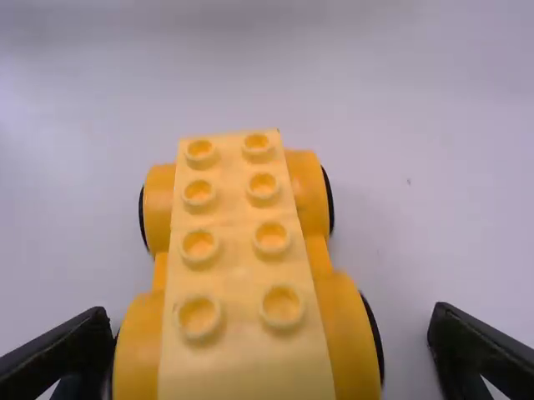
(1) If the yellow car located at x=243, y=359 rolls and bumps the rounded fenders located at x=350, y=329, does the rounded fenders located at x=350, y=329 get pushed right or left as the camera sees it? Format: JSON
Solution: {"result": "right"}
(2) Which direction, left or right as seen by the camera, moves the yellow car located at x=243, y=359 horizontally farther from the rounded fenders located at x=350, y=329? Format: JSON
Solution: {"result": "left"}
